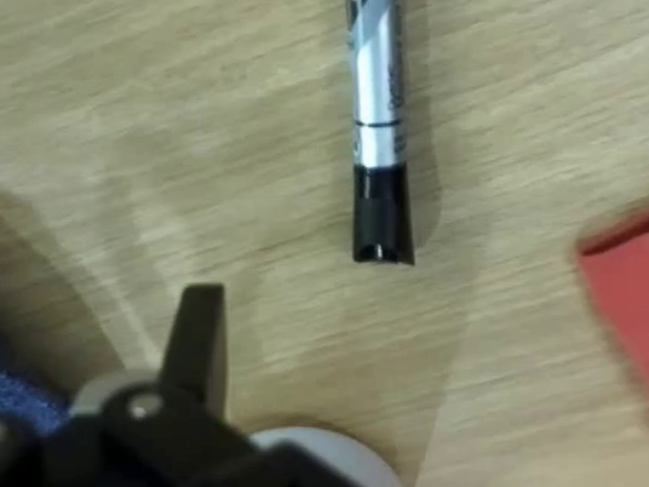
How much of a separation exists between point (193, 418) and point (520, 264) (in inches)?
8.11

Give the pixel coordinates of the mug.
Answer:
[344,459]

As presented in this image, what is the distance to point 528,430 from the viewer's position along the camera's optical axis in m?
0.33

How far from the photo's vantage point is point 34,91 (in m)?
0.27

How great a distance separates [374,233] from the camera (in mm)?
277

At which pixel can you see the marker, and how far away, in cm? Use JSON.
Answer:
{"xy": [374, 21], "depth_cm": 25.0}

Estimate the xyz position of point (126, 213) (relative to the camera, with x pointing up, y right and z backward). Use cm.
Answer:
(1.0, -6.5, -28.9)

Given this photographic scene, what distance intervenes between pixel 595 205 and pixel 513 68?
55 mm

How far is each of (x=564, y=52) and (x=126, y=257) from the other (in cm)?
15.5

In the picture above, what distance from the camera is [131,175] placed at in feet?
0.93

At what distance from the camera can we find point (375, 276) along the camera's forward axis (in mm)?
302

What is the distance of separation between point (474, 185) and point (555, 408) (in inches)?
3.71

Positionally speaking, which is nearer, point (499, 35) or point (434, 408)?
point (499, 35)

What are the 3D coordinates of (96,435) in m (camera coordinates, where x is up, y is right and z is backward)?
(-0.025, -0.029, -0.114)

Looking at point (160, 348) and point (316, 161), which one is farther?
point (160, 348)

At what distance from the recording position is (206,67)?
269mm

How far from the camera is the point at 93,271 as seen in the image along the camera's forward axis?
0.978 feet

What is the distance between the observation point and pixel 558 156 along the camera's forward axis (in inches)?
11.20

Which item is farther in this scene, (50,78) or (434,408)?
(434,408)
